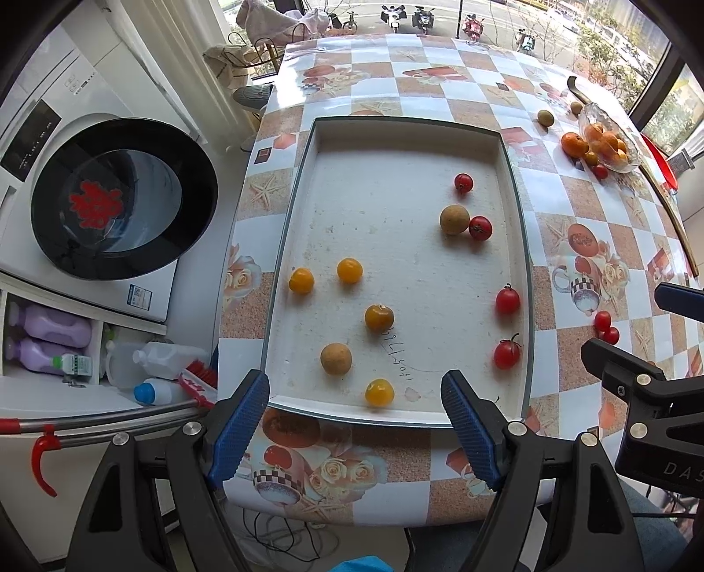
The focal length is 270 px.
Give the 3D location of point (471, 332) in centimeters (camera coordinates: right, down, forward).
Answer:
(9.9, 2.7, 21.3)

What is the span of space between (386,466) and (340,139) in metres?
0.33

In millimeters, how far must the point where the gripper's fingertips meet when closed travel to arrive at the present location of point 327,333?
98

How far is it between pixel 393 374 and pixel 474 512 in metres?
0.16

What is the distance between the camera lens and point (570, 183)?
240mm

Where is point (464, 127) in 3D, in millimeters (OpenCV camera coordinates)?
(118, -186, 232)

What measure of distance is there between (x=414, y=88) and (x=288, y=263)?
0.31 meters

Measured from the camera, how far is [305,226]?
0.828 feet

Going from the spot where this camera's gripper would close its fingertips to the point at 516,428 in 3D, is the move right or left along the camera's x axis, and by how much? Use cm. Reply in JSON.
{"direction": "right", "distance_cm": 5.2}

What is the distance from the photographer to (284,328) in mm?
229

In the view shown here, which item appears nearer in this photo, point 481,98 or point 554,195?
point 554,195

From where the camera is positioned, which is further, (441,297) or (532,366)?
(441,297)

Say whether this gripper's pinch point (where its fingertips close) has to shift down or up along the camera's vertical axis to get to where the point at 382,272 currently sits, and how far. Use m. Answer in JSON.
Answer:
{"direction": "up", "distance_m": 0.059}

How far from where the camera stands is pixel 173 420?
0.41 m

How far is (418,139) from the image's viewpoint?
10.21 inches

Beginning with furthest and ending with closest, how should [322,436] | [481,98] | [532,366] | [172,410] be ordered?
[172,410] → [481,98] → [322,436] → [532,366]

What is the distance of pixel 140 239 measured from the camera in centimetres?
56.6

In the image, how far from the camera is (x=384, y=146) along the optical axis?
266mm

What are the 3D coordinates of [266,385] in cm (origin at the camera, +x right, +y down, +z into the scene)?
(-3.8, 3.6, 10.8)

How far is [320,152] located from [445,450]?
32.4cm

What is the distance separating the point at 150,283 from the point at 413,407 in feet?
2.97

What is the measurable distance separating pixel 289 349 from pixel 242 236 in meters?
0.13

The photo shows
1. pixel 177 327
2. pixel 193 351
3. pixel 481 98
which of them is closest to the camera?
pixel 481 98

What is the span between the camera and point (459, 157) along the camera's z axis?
0.26 m

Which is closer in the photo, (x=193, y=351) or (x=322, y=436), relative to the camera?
(x=322, y=436)

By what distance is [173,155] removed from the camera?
380mm

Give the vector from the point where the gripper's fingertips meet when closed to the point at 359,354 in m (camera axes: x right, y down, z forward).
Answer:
(0.004, 0.009, 0.088)
